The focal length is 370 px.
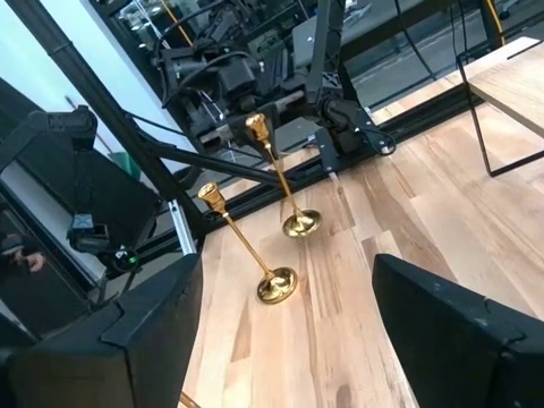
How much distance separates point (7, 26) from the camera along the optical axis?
8.949 feet

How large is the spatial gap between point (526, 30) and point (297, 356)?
9.973ft

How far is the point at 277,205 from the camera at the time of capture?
75.2cm

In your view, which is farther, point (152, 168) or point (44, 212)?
point (44, 212)

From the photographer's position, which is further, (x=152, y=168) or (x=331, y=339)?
(x=152, y=168)

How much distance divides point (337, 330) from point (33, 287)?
2.784 meters

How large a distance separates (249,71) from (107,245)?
22.03 inches

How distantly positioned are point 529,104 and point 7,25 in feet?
11.610

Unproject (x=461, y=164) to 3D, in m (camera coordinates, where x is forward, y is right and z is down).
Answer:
(0.560, 0.286, -0.059)

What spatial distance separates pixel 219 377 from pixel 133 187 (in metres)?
3.319

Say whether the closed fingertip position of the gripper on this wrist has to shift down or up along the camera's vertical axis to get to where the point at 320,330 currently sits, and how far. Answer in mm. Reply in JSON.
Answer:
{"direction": "down", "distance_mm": 138}

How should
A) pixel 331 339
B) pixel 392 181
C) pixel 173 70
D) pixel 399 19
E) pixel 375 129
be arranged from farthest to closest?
pixel 399 19 > pixel 375 129 > pixel 392 181 > pixel 173 70 > pixel 331 339

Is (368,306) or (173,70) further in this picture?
(173,70)

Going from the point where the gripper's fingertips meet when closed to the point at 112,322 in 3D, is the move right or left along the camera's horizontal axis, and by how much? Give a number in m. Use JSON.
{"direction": "left", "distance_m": 0.035}

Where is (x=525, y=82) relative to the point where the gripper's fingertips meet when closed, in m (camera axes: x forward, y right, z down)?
(0.269, 0.251, -0.143)

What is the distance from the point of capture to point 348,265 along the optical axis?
0.518 metres

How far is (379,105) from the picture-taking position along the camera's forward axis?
2922mm

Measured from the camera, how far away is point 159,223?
11.487 feet

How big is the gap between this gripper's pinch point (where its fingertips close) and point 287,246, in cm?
52.1

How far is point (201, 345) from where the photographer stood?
544 millimetres

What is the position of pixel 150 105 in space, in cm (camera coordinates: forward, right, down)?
(351.8, -118.6, -95.3)

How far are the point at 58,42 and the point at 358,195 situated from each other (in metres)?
0.567

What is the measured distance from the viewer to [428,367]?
80mm

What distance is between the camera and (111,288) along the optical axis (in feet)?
9.338

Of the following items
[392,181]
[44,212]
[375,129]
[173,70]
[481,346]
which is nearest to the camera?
[481,346]

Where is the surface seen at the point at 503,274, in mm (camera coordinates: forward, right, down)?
(391, 243, 75)

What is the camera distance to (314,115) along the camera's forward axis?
65.8 centimetres
